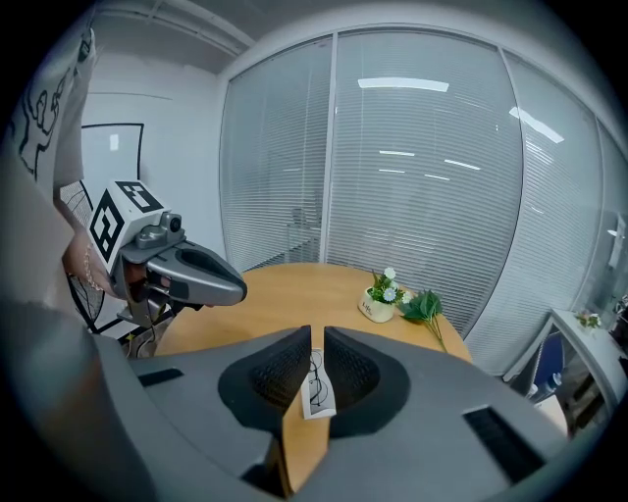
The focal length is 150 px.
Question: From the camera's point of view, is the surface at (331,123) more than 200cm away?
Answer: No.

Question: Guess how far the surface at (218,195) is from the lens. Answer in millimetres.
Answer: 1388mm.

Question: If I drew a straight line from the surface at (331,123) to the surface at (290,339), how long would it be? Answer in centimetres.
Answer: 106.7cm.

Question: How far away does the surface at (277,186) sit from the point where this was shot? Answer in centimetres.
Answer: 103.7cm.

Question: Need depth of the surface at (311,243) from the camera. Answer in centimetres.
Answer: 102.6cm.

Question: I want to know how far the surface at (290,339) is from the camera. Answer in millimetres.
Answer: 79mm.

